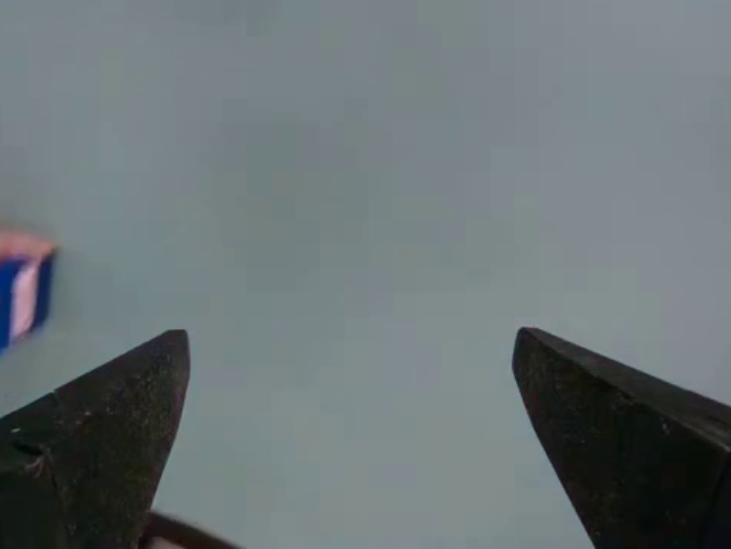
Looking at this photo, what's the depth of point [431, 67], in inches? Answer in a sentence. Point [431, 67] sits 8 in from the camera.
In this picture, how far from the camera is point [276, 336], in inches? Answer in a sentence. The distance between the lens and point [276, 336] is 9 in.
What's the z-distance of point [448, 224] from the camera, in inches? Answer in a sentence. Seen from the camera, point [448, 224] lies at a depth of 8 in.
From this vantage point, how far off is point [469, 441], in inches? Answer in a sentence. In this image, the depth of point [469, 441] is roughly 10 in.
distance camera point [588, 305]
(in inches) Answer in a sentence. From the viewpoint of this photo, point [588, 305] is 9 in away.
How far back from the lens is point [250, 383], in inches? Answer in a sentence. Along the camera's viewing axis, point [250, 383] is 10 in out.
